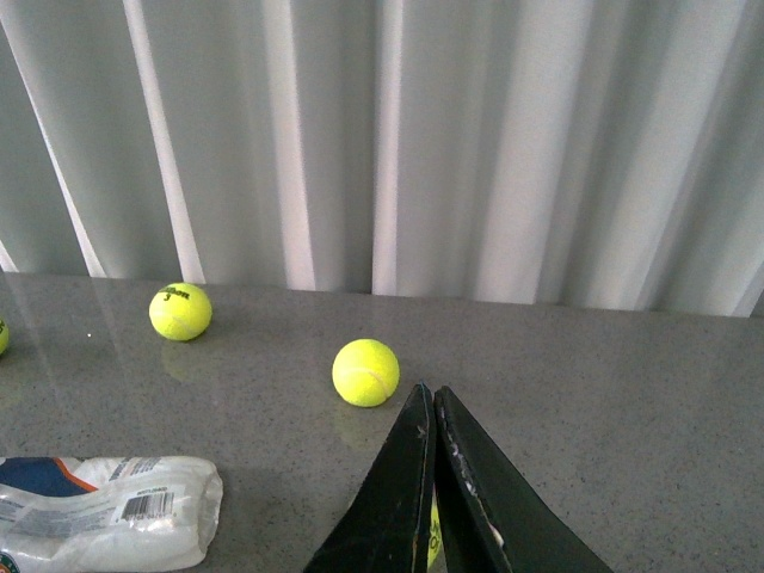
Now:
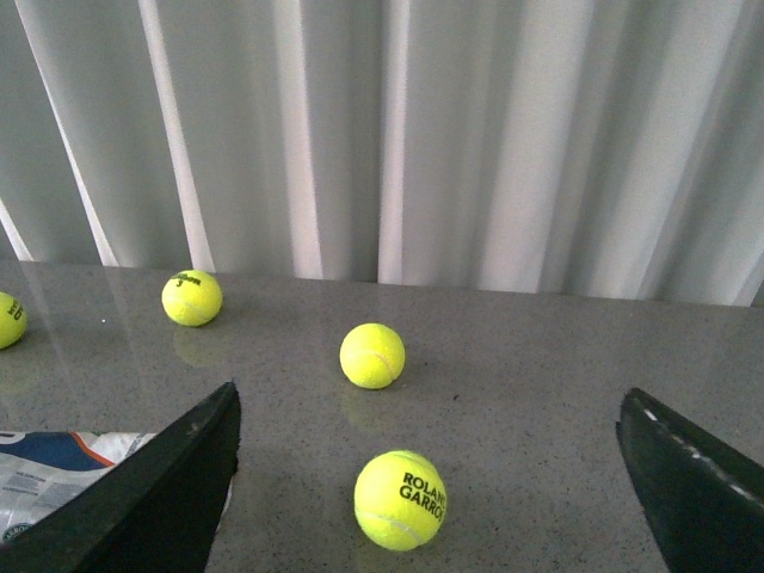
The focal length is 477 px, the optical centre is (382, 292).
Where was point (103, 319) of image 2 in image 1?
[89, 333]
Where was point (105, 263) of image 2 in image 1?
[92, 274]
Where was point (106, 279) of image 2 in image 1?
[94, 291]
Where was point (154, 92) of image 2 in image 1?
[141, 99]
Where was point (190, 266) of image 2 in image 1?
[179, 277]
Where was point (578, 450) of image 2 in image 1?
[577, 471]
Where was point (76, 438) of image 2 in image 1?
[59, 464]
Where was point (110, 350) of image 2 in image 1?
[95, 366]
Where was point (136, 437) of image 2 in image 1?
[121, 461]
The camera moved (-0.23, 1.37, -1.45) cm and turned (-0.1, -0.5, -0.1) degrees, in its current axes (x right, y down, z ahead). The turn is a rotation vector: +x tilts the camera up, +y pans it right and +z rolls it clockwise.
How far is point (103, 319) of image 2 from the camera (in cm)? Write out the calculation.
In image 1: (89, 333)
Lens distortion: small
Corrected for the turn = (89, 333) rotated by (0.1, 0.5, 0.1) degrees = (95, 331)
Parallax in y = 331 - 319 = 12 px
Pixels from centre = 331 - 292 = 39 px
Depth = (focal length · move down - pixels from centre · move ahead) / parallax = (477 · 1.37 - 39 · (-1.45)) / 12 = (653.49 - (-56.55)) / 12 = 710.04 / 12 = 59.2 cm
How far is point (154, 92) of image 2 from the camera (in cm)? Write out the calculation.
In image 1: (141, 99)
Lens distortion: small
Corrected for the turn = (141, 99) rotated by (0.1, 0.5, 0.1) degrees = (146, 98)
Parallax in x = 146 - 154 = -8 px, too small to triangulate
Depth ≈ 59.1 cm
